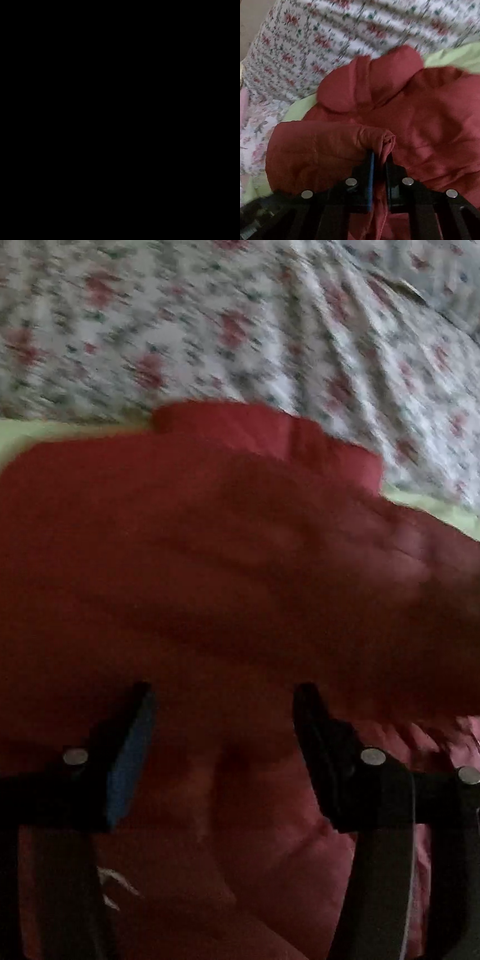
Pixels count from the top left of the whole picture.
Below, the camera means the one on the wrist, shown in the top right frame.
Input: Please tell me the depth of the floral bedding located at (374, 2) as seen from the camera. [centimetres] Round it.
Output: 23 centimetres
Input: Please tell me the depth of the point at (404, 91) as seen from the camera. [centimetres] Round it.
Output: 25 centimetres
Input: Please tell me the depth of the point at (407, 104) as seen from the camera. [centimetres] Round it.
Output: 18 centimetres
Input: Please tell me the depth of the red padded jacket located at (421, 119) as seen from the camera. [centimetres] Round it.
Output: 16 centimetres
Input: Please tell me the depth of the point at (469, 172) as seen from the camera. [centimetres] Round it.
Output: 12 centimetres
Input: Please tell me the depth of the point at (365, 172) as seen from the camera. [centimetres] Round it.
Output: 8 centimetres
